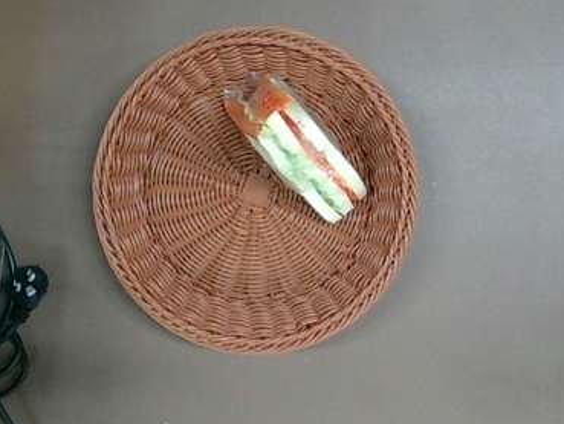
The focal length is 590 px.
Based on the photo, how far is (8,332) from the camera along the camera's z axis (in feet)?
1.851

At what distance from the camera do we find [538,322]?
1.964ft

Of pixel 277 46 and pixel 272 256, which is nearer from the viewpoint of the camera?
pixel 277 46

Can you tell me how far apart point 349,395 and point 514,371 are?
0.562 ft

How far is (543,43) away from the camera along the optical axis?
1.910 ft

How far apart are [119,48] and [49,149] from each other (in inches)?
4.67

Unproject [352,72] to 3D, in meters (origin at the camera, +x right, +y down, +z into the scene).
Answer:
(0.062, -0.122, 0.524)

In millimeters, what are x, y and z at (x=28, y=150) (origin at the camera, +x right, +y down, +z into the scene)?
(-246, -59, 574)

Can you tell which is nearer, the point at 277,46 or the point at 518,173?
the point at 277,46

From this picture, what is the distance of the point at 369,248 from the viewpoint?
0.558 meters

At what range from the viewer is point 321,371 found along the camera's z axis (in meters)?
0.596

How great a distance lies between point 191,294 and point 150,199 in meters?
0.098

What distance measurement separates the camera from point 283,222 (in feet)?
1.868

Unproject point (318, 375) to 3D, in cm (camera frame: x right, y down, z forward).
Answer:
(3.7, 16.6, 59.6)

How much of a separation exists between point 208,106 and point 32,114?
0.172m

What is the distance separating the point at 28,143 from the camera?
0.574 meters

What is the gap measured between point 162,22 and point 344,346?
0.364 meters

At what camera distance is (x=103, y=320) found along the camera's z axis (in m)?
0.587

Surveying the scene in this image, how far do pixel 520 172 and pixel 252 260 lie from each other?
0.918ft

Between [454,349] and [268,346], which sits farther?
[454,349]

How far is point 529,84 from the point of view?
58.4 centimetres
